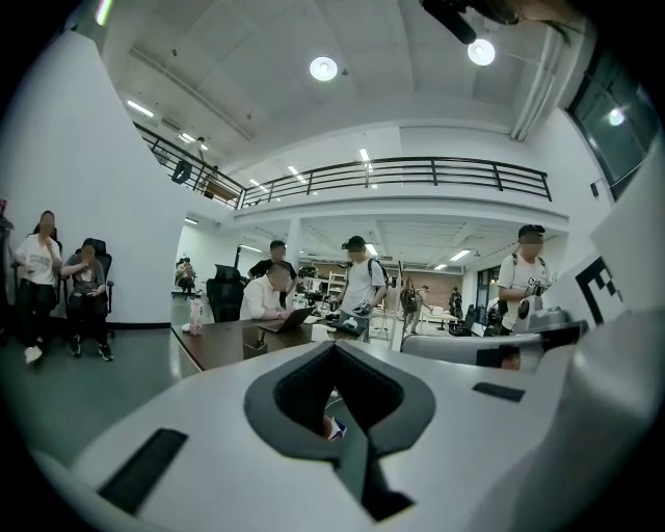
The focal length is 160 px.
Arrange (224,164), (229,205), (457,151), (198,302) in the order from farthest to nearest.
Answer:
1. (224,164)
2. (229,205)
3. (457,151)
4. (198,302)

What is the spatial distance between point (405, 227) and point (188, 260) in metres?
5.69

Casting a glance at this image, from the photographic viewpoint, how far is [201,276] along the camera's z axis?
153.88 inches

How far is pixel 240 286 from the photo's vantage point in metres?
1.57

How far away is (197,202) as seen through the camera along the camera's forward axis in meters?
3.00

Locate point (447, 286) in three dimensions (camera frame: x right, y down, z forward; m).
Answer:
(4.436, 0.853, 5.264)

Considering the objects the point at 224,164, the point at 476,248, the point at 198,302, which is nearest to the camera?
the point at 198,302

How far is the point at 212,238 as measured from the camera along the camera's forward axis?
4215 millimetres

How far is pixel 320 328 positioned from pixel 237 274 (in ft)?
3.99

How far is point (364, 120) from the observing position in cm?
292.0

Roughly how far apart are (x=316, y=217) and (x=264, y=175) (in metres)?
4.87

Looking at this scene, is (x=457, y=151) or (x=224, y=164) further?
(x=224, y=164)

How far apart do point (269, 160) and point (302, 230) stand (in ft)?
13.30

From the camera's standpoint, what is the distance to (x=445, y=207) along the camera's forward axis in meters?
2.07

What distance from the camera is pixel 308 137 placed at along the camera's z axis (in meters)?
3.52

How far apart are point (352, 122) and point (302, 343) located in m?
4.55

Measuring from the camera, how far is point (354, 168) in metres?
3.12

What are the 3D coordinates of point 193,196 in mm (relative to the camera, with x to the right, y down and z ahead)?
(-3341, -1625, 2858)

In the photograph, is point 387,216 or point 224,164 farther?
point 224,164

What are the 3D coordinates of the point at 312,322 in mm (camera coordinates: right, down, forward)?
(-178, 504, 1298)

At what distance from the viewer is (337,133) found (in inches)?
129.91

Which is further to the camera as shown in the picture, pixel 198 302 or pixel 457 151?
pixel 457 151

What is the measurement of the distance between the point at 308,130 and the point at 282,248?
12.577ft
